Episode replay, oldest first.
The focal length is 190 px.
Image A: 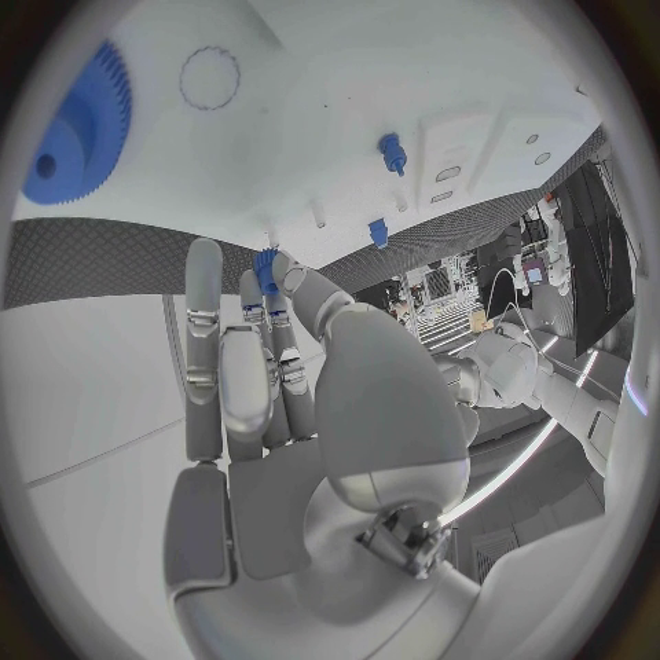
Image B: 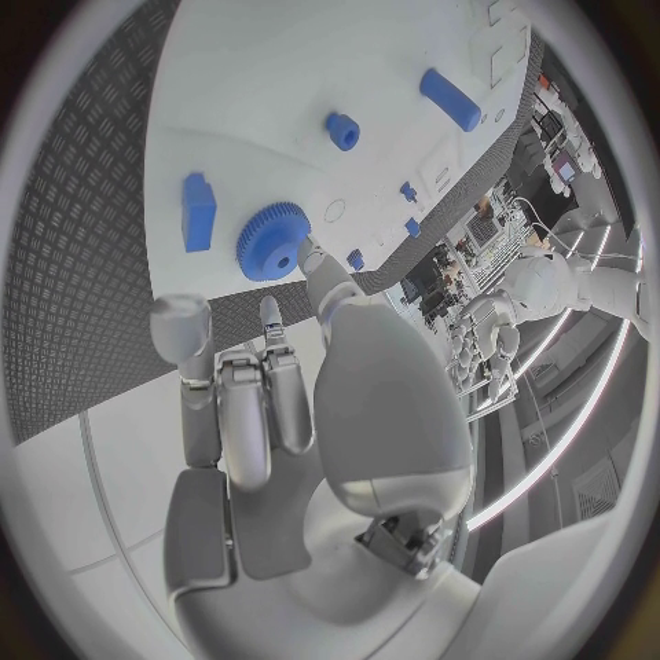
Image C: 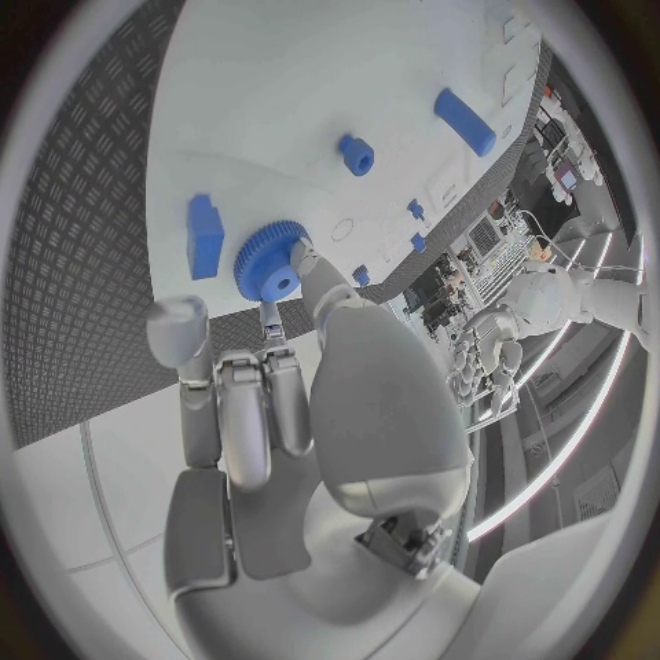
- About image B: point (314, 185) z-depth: 12.1 cm
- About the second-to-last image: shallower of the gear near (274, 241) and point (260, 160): point (260, 160)
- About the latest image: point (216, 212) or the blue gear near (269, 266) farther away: the blue gear near (269, 266)
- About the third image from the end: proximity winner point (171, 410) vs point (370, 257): point (370, 257)
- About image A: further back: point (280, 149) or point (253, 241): point (253, 241)
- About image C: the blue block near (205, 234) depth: 5.7 cm
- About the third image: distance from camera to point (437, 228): 32.4 cm
